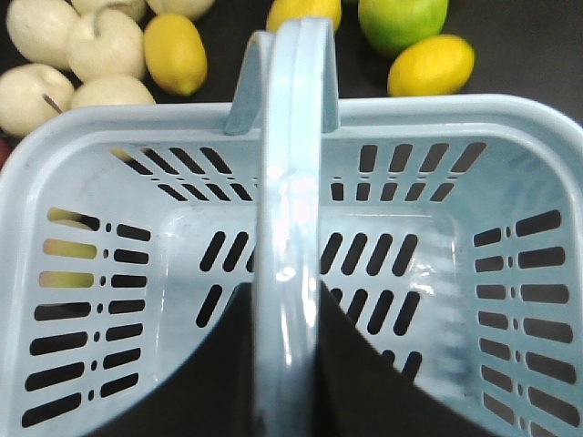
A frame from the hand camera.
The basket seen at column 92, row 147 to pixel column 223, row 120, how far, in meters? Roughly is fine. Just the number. 0.07
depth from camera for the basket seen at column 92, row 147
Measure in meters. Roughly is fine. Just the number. 0.23
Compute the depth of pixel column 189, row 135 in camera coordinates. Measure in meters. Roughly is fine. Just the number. 0.22
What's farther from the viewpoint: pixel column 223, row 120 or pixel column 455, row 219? pixel column 455, row 219
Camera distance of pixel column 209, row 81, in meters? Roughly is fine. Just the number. 0.50
